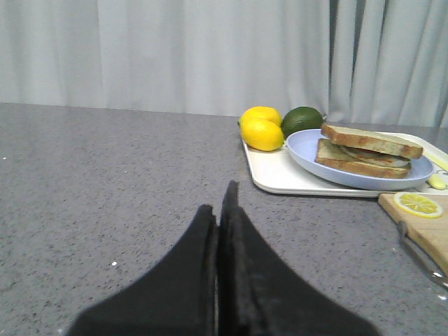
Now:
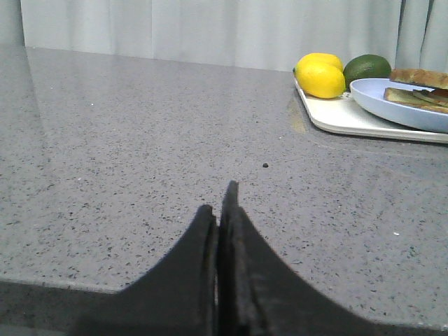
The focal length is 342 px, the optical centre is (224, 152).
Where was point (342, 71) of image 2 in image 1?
[281, 123]
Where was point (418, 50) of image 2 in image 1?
[348, 95]
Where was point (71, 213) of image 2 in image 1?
[34, 316]
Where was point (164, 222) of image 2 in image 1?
hidden
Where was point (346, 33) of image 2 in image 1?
[284, 82]
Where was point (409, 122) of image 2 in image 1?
[335, 180]
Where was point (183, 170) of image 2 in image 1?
[137, 251]
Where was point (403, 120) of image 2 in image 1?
[330, 177]
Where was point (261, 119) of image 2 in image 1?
[209, 180]
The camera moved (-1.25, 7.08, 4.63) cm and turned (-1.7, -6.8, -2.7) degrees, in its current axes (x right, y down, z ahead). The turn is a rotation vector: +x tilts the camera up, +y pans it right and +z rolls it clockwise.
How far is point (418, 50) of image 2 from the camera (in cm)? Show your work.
Match in image 1: (348, 95)
Lens distortion: small
Without the rotation = (348, 95) rotated by (1.7, 6.8, 2.7) degrees = (400, 88)
Disparity in y = 88 - 50 = 38 px
Pixels from centre = 88 - 152 = -64 px
Depth = (focal length × move down - pixels from centre × move ahead) / disparity = (342 × 7.08 - (-64) × 4.63) / 38 = (2421.36 - (-296.32)) / 38 = 2717.68 / 38 = 71.5 cm
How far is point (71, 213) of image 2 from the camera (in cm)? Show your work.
Match in image 1: (34, 316)
Lens distortion: small
Without the rotation = (34, 316) rotated by (1.7, 6.8, 2.7) degrees = (79, 287)
Disparity in y = 287 - 213 = 74 px
Pixels from centre = 287 - 152 = 135 px
Depth = (focal length × move down - pixels from centre × move ahead) / disparity = (342 × 7.08 - 135 × 4.63) / 74 = (2421.36 - 625.05) / 74 = 1796.31 / 74 = 24.3 cm
